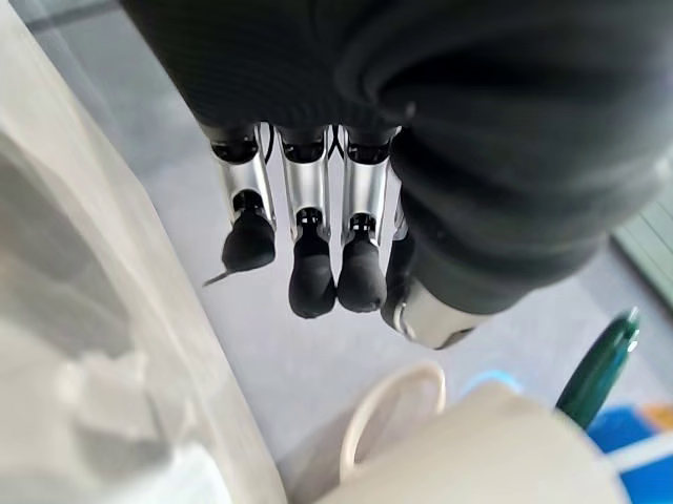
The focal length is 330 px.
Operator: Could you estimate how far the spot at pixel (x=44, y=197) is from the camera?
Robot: Its depth is about 7.2 cm.
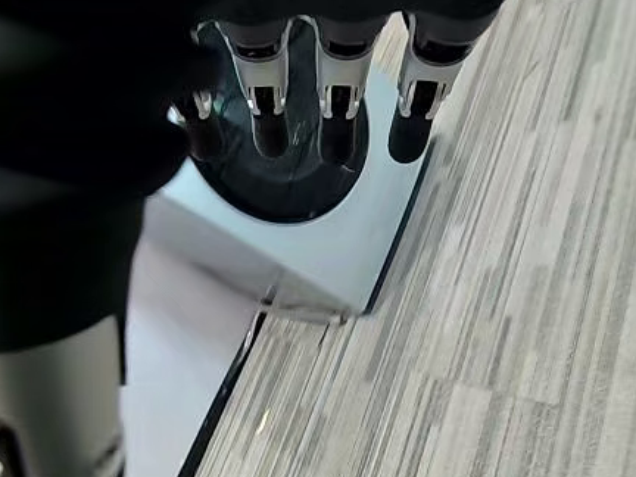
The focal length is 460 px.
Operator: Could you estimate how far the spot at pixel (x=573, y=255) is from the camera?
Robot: Its depth is about 76.6 cm.
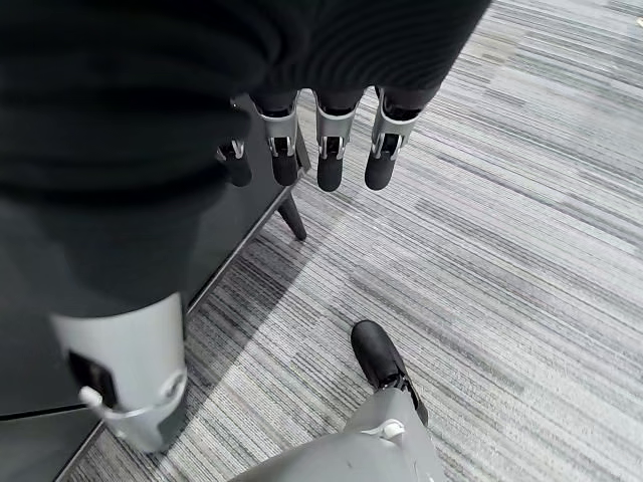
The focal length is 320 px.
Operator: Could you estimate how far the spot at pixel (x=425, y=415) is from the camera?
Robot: Its depth is about 52.5 cm.
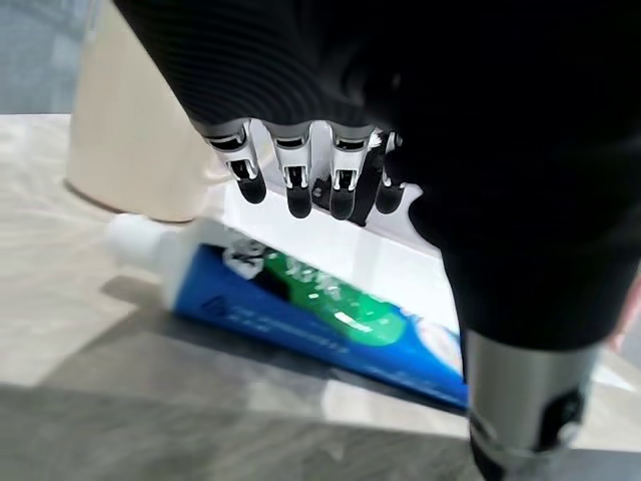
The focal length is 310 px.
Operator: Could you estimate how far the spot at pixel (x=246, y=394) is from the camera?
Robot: Its depth is about 13.0 cm.
